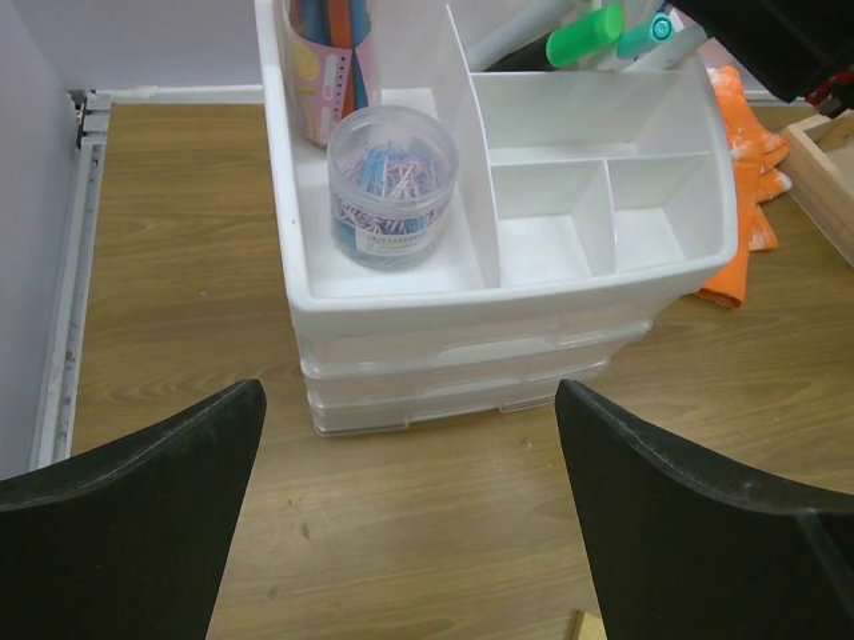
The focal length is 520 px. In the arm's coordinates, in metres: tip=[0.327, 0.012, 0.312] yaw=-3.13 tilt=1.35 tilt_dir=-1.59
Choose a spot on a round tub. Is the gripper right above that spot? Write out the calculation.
Round tub: at (391, 180)
Spot straight below the gripper: (368, 521)
Gap right in the picture ≈ -0.006 m (measured parallel to the ground, though from here the point appears right of the landing spot)
Gap up in the picture ≈ 0.116 m
Picture right, in the arm's axes = (cos(yaw), sin(yaw)) = (cos(-3.13), sin(-3.13)) = (-1.000, -0.012)
Picture up, in the arm's axes = (-sin(yaw), cos(yaw)) = (0.012, -1.000)
Move = gap right * picture right + gap up * picture up = -0.006 * (-1.000, -0.012) + 0.116 * (0.012, -1.000) = (0.007, -0.116) m
New position = tip + move = (0.327, 0.012) + (0.007, -0.116) = (0.334, -0.104) m
Length of the move = sqrt(0.007^2 + (-0.116)^2) = 0.116 m
Lined up (within 0.02 m)? 0.116 >= 0.02, so no
